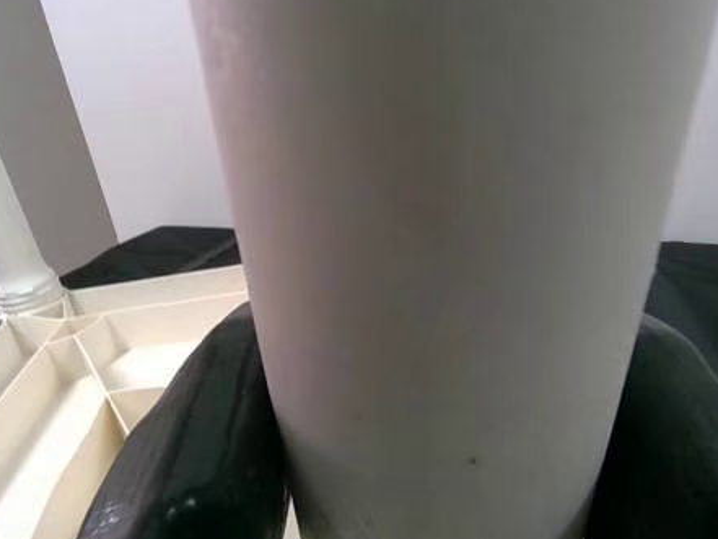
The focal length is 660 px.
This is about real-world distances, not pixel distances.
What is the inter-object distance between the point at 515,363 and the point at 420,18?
28mm

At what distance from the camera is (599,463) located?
0.217ft

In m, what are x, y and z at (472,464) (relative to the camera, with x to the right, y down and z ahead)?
(0.010, 0.017, 0.058)

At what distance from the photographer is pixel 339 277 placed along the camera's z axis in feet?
0.175

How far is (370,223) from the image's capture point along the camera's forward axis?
0.169 feet

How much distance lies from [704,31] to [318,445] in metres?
0.050

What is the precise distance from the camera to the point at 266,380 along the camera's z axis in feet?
0.228

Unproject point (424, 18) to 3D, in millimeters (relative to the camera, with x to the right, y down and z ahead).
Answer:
(5, -19, 50)

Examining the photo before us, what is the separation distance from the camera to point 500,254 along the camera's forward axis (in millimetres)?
51

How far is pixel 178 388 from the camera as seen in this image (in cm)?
6.7

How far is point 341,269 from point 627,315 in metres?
0.025

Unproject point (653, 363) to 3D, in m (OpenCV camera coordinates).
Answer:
(0.029, 0.009, 0.065)

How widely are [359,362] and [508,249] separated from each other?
0.016m

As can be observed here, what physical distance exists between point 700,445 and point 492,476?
0.061 feet

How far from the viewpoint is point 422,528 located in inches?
2.43

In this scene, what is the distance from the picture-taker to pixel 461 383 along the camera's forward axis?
2.14 inches

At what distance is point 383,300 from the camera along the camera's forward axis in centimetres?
5.3
